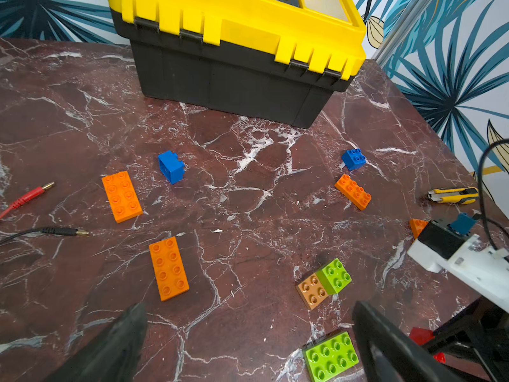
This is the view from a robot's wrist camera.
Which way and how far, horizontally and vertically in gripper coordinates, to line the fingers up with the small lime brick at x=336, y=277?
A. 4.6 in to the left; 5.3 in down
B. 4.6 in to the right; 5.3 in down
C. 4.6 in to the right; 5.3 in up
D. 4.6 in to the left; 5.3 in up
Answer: B
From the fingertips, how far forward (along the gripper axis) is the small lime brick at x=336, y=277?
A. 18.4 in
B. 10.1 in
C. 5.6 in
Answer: C
